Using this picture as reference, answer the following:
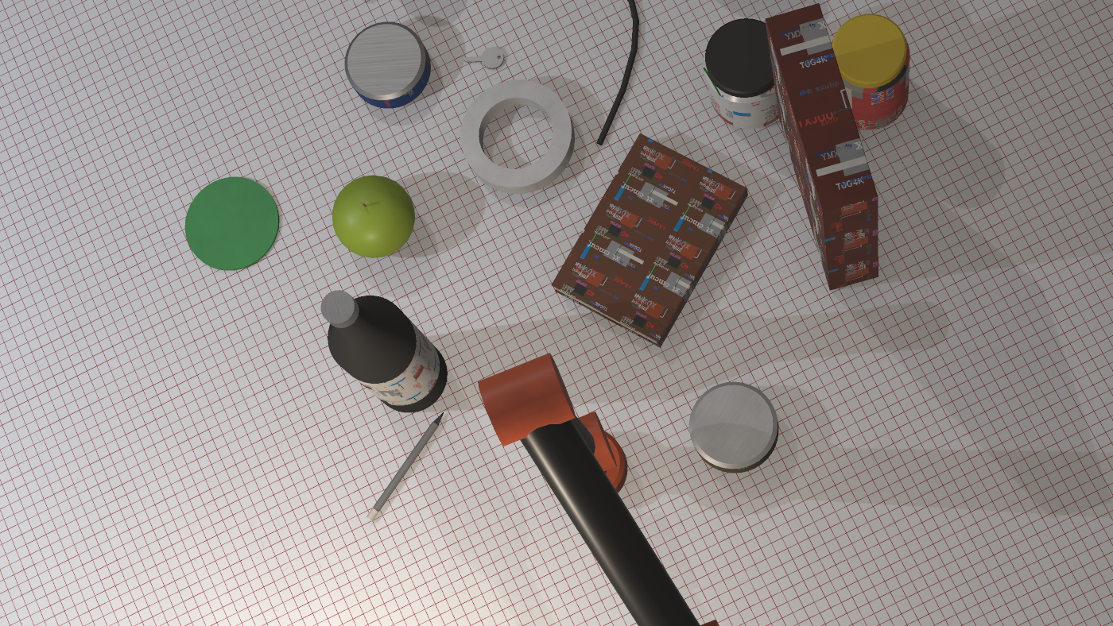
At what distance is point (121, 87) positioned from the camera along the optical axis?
2281 mm

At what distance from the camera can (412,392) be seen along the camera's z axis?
2.079m

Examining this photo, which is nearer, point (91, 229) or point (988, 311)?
point (988, 311)

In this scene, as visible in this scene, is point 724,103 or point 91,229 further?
point 91,229

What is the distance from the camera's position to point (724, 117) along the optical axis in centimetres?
215.9

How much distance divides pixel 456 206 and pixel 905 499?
0.537 metres

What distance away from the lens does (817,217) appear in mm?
1950

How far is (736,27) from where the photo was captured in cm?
208.5

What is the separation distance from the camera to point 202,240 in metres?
2.224

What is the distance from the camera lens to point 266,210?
222.1cm

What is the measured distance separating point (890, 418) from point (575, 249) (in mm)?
350

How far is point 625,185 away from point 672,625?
55.0cm

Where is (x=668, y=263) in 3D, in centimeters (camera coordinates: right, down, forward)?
(11.1, -4.9, 212.4)

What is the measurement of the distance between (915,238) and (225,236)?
0.701 m

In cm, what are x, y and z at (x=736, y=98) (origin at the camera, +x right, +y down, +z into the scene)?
(17.4, -20.7, 208.6)

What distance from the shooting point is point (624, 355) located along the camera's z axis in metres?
2.136

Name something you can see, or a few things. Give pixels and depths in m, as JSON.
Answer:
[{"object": "jar", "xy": [741, 74], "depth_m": 2.073}]
